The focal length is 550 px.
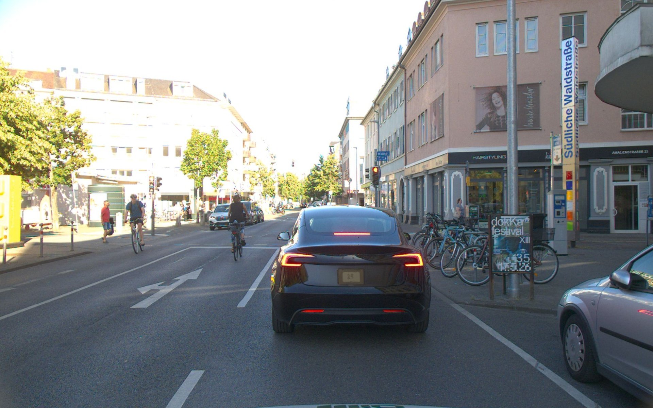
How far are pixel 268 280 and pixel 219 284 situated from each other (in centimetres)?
99

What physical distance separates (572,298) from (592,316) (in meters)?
0.54

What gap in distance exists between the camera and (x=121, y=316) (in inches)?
291

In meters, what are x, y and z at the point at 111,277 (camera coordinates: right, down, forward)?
(-4.71, 1.57, 11.72)

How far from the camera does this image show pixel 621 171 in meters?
26.3

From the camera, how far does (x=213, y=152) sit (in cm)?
4429

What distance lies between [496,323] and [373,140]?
53.1 m

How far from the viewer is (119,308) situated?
7.96m

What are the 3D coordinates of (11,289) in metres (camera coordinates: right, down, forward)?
(-6.19, 1.64, 10.60)

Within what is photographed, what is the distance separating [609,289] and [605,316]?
0.21 metres

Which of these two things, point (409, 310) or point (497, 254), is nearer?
point (409, 310)

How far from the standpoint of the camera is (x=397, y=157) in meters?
43.7

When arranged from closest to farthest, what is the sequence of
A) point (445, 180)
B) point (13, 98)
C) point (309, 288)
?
1. point (309, 288)
2. point (13, 98)
3. point (445, 180)

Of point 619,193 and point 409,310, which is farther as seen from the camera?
point 619,193

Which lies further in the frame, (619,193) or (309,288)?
(619,193)

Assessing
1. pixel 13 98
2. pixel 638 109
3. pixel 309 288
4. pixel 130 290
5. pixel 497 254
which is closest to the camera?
pixel 309 288

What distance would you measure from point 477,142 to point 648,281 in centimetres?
2370

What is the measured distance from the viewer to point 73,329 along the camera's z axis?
6.69 metres

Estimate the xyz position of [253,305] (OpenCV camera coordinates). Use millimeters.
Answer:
(-1171, 1487, 8182)

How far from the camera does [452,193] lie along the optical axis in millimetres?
27304

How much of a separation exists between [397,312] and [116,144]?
79.7 m

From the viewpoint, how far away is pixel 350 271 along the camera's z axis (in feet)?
18.7

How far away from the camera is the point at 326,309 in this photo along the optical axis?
18.6 ft
